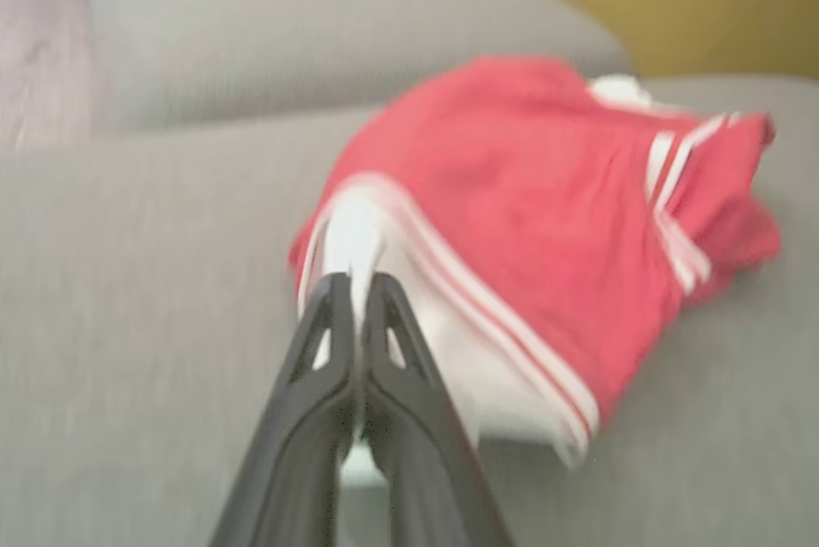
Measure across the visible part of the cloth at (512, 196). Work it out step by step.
Real size ~ 12.8 cm
Endpoints: (391, 105), (673, 318)
Size in pixels = sqrt((673 - 391)**2 + (318 - 105)**2) = 353 px
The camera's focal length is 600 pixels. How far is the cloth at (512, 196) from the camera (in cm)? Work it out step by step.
Distance from the camera = focal length * real size / size in pixels = 600 * 12.8 / 353 = 21.8 cm
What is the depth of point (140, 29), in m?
0.568
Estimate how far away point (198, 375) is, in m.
0.190
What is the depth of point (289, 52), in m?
0.527
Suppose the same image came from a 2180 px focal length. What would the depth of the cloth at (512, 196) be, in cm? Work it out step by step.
Distance from the camera = focal length * real size / size in pixels = 2180 * 12.8 / 353 = 79.0 cm
